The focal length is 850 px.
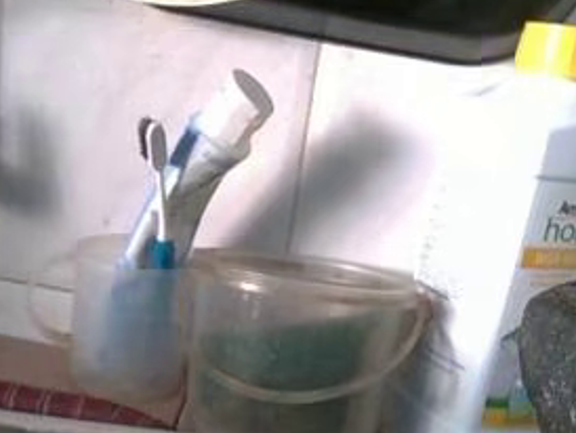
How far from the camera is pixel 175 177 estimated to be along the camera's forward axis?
1.364ft

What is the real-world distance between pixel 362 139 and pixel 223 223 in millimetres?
93

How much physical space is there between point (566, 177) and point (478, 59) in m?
0.102

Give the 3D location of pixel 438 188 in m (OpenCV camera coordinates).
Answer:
(0.076, -0.014, 0.450)

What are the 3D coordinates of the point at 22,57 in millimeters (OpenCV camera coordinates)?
(-155, -93, 486)

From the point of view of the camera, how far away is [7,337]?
0.517 m

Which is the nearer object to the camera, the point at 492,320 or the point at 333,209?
the point at 492,320

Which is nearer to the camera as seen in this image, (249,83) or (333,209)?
(249,83)

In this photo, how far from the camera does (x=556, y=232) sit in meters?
0.399

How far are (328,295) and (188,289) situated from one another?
2.99 inches

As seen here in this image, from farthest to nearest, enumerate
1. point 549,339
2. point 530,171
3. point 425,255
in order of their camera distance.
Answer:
point 425,255, point 530,171, point 549,339

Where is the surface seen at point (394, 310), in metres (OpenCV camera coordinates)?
(0.049, 0.044, 0.405)

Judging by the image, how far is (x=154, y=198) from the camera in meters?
0.424

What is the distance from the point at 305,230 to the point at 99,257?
0.405 ft

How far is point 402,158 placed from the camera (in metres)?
0.492

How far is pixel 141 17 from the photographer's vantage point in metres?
0.480

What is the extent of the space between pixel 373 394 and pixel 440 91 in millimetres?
175

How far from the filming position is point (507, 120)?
0.400 m

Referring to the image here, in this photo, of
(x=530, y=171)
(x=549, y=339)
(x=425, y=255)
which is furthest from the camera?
(x=425, y=255)

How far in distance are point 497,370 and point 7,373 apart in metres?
0.266

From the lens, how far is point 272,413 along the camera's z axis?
1.303 ft

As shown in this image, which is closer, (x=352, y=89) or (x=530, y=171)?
(x=530, y=171)

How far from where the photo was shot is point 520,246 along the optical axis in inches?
15.56
